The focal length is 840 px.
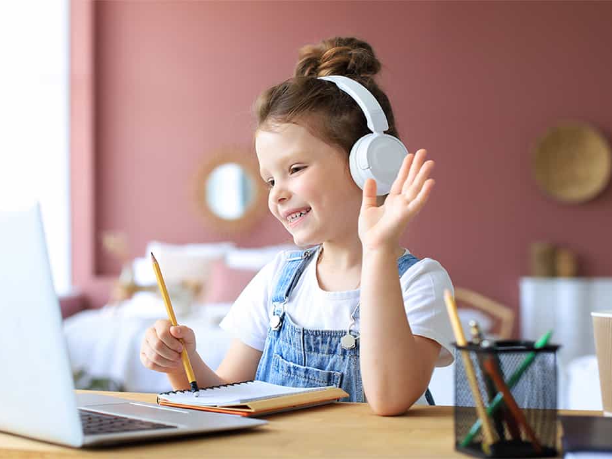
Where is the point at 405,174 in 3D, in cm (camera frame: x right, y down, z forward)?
(11, -6, 96)

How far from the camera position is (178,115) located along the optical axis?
6127mm

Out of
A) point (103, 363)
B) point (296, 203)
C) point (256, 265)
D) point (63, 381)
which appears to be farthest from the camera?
point (256, 265)

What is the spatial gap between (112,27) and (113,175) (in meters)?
1.11

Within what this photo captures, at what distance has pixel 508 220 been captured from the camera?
5712mm

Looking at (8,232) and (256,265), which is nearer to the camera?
(8,232)

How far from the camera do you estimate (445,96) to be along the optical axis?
19.0 ft

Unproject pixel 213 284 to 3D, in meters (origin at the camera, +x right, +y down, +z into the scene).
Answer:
(-0.57, 0.34, 5.15)

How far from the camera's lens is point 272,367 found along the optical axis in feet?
4.55

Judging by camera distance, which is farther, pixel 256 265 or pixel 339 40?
pixel 256 265

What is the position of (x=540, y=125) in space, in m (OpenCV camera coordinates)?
(1.57, -0.70, 5.71)

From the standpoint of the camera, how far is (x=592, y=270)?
564cm

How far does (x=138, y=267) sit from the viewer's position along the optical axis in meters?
5.61

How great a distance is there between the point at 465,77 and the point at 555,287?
153 cm

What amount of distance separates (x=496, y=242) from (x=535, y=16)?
1.54 metres

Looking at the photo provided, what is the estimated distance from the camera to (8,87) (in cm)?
570

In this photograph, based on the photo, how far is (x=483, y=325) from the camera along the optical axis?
5012 mm

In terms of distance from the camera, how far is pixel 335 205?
1324 millimetres

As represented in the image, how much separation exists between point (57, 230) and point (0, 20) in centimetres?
155

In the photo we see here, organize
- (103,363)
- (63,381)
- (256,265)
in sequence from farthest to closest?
1. (256,265)
2. (103,363)
3. (63,381)

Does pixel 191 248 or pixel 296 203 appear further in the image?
pixel 191 248

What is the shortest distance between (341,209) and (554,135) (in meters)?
4.65

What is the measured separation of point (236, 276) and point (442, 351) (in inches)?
155
